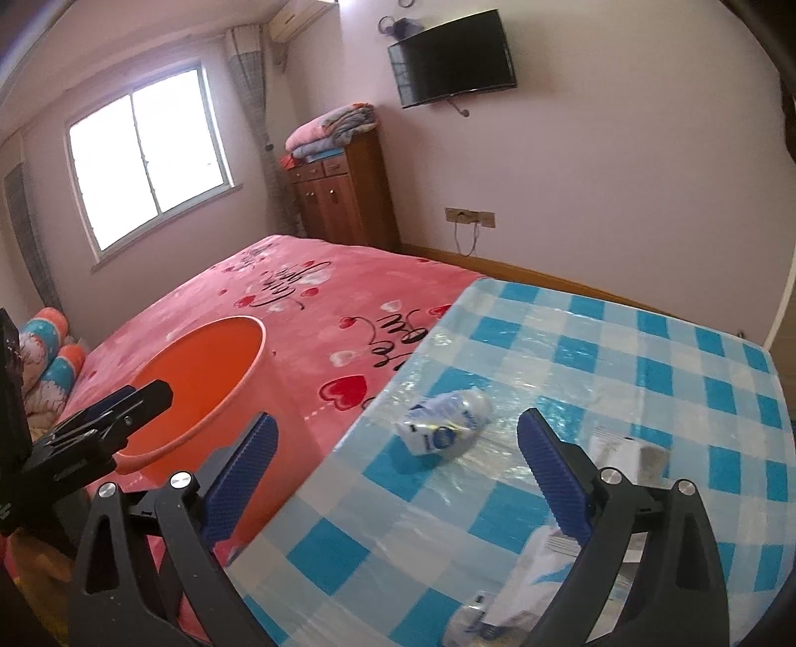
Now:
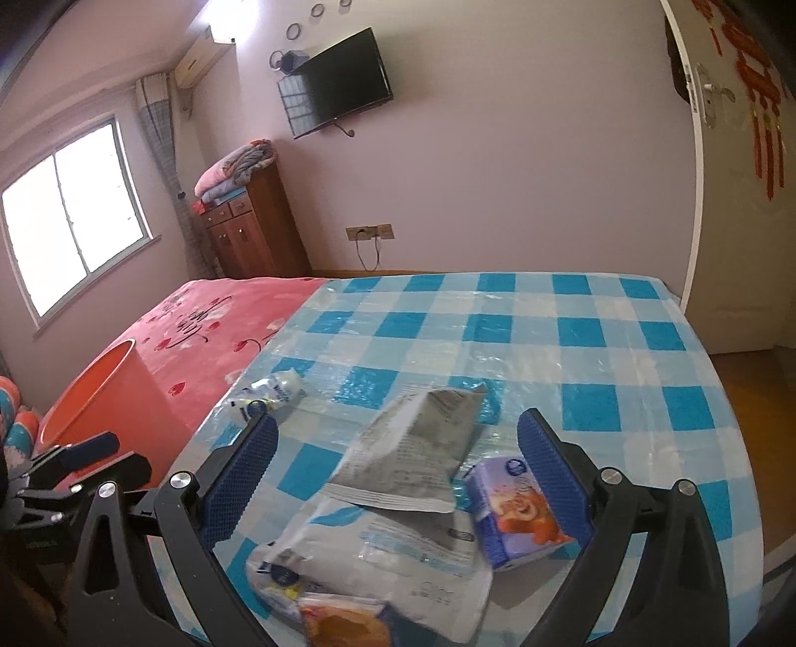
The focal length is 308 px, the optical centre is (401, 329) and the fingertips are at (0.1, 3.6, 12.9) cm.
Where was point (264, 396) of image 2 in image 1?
[449, 421]
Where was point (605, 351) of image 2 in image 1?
[735, 418]
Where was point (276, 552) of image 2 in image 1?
[507, 615]
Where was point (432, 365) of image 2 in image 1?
[614, 407]
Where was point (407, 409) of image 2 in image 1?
[620, 462]
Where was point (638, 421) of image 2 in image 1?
[749, 487]
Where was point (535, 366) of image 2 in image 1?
[691, 424]
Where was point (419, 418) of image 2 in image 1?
[639, 474]
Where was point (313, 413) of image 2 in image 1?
[500, 445]
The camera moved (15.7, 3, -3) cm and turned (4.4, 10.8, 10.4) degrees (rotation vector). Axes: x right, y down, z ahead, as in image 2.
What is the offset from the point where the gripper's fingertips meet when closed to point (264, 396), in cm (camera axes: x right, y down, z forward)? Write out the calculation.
Match in image 1: (449, 421)
Lens distortion: too large to triangulate
Depth ≈ 30.0 cm
Right of the camera ≈ -14.5 cm
Down from the camera ≈ 7.2 cm
From the fingertips = (right, down, depth) − fingertips = (-14.5, 7.2, 30.0) − (0.1, 3.6, 12.9) = (-14.6, 3.6, 17.1) cm
Is that point where the fingertips would close? no
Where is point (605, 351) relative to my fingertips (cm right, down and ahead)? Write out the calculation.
Match in image 1: (735, 418)
Lens distortion: too large to triangulate
Depth ≈ 27.9 cm
Right of the camera ≈ 22.1 cm
Down from the camera ≈ 2.3 cm
From the fingertips = (right, down, depth) − fingertips = (22.1, 2.3, 27.9) − (0.1, 3.6, 12.9) = (22.0, -1.3, 15.0) cm
Is that point where the fingertips would close? no
